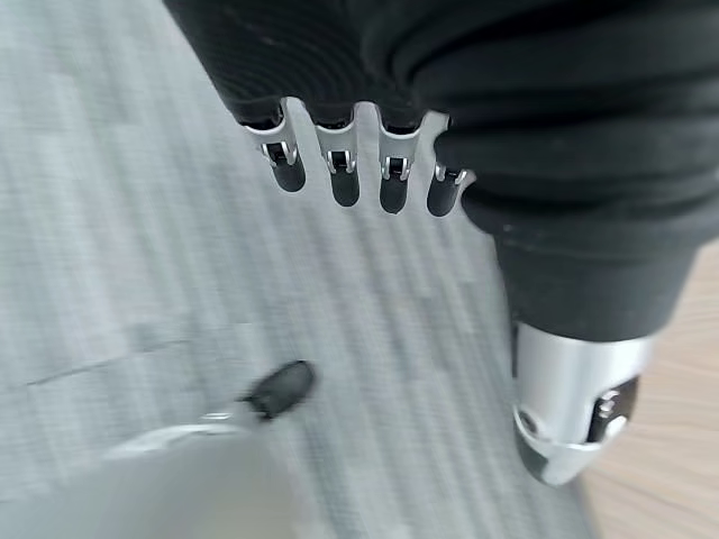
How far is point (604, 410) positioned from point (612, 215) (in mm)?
43

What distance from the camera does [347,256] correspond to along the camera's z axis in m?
0.639

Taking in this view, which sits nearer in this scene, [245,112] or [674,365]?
[245,112]

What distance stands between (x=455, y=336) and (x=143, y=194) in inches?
23.10

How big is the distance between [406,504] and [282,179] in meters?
0.616

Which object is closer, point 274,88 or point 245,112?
point 274,88

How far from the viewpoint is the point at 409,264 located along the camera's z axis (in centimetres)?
67.2

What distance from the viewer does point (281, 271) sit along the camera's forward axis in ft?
1.974

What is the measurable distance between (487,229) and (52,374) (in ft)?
2.094

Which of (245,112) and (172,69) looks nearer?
(245,112)

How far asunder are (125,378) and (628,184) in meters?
0.623

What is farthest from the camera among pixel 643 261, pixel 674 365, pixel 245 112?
pixel 674 365

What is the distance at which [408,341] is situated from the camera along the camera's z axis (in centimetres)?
65.1

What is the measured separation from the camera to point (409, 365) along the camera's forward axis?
645 millimetres

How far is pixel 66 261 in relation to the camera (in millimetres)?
517

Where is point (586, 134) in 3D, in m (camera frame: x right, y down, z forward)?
(0.029, -0.020, 0.047)

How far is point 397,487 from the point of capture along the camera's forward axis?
0.607 m

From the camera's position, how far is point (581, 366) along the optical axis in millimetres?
67

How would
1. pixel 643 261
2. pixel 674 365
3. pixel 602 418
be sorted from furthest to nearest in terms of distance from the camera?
1. pixel 674 365
2. pixel 602 418
3. pixel 643 261

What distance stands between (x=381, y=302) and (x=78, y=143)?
0.540 metres

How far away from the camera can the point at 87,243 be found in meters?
0.528

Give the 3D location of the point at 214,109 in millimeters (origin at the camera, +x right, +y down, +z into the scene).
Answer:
(-260, -303, 604)

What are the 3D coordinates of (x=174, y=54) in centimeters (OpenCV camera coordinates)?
(-32.4, -39.2, 59.7)
